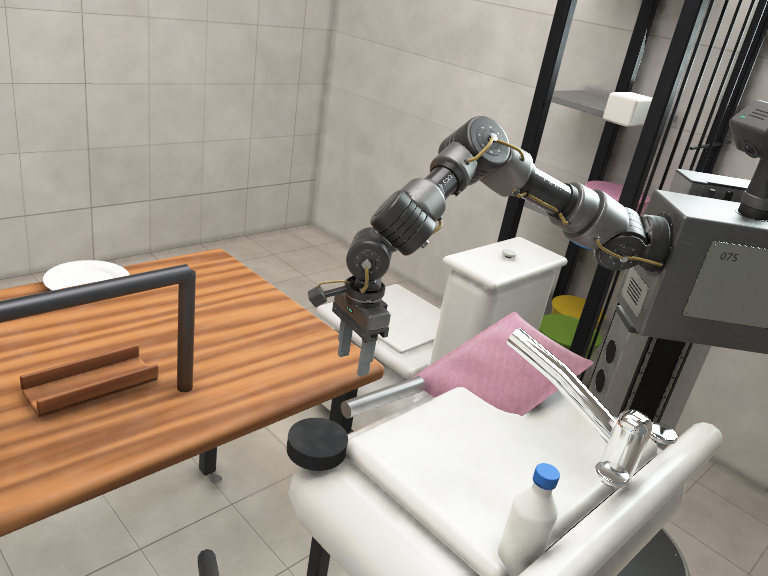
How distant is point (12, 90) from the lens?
2.76 metres

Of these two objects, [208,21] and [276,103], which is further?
[276,103]

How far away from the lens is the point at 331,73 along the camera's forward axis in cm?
382.6

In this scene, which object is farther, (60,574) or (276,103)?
(276,103)

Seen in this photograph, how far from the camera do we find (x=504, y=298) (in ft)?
6.17

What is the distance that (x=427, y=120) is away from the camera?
11.064 feet

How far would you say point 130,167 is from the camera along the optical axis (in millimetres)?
3265

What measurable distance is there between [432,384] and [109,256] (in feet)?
8.60

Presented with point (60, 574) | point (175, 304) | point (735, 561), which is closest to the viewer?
point (175, 304)

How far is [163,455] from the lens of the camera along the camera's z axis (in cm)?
110.2

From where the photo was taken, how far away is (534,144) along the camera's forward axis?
2239 millimetres

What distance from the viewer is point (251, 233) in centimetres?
397.4

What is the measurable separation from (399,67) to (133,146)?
4.647 feet

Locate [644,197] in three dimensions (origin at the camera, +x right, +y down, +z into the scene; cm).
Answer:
(80.9, -28.1, 202.3)

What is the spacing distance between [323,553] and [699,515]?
4.743 feet

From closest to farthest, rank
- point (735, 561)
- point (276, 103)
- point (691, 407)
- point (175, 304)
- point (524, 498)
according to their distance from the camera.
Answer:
point (524, 498), point (175, 304), point (735, 561), point (691, 407), point (276, 103)

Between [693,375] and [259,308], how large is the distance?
42.87 inches

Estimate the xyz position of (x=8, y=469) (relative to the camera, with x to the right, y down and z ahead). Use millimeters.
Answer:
(-586, 283, 1017)

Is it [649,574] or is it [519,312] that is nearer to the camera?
[649,574]

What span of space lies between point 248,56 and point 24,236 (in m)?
1.44

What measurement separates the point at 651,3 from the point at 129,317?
6.975 feet

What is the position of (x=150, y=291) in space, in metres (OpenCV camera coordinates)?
(-0.565, 0.008, 1.576)

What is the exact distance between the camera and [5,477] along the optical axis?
100.2 centimetres
